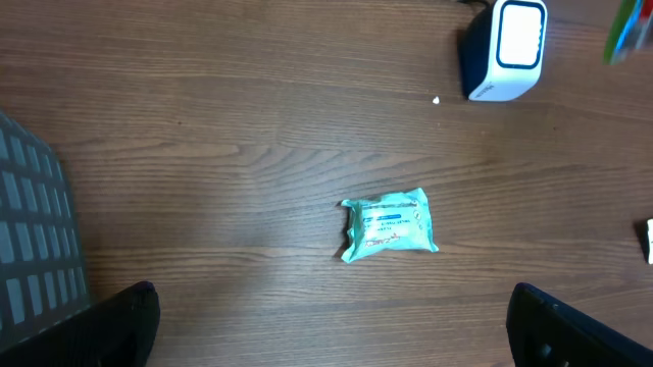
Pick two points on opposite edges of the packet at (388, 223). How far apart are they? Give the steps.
True size ≈ 10.6 cm
Endpoints: (346, 229), (431, 219)
Size in pixels = sqrt((431 - 346)^2 + (229 - 219)^2) = 86 px
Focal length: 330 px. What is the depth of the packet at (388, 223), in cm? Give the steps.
Distance from the camera = focal length * true size / size in pixels = 330 * 10.6 / 86 = 40.7 cm
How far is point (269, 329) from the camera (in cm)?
38.6
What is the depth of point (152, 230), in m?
0.372
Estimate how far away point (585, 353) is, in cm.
6.4
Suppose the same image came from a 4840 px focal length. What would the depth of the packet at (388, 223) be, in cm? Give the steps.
Distance from the camera = focal length * true size / size in pixels = 4840 * 10.6 / 86 = 596.6 cm
